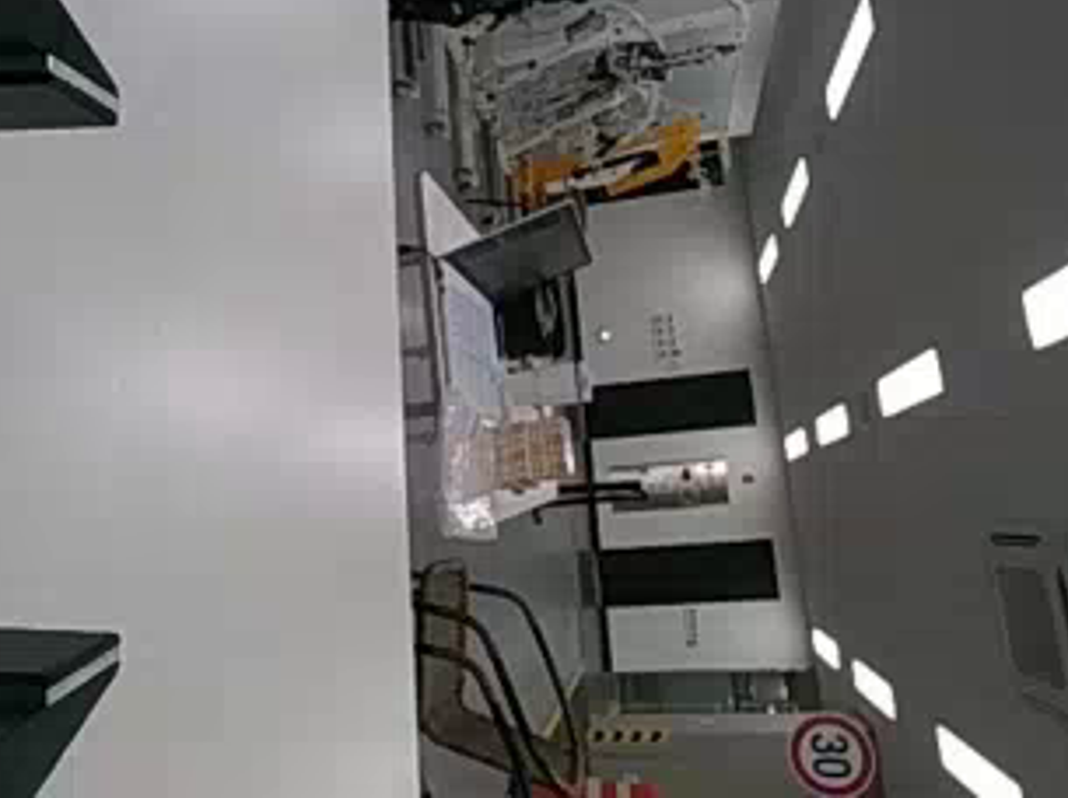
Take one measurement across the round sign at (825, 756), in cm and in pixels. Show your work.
Physical size ~ 42.8 cm
Opposite edges: (793, 756), (873, 756)
Size in pixels = 873 - 793 = 80 px
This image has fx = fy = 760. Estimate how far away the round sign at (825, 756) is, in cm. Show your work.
Depth = focal length * physical size / size in pixels = 760 * 42.8 / 80 = 406.6 cm
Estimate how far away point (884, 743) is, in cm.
653.4
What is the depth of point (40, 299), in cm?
27.0
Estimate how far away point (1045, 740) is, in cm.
369.5
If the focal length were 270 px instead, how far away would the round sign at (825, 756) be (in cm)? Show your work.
Depth = focal length * physical size / size in pixels = 270 * 42.8 / 80 = 144.4 cm
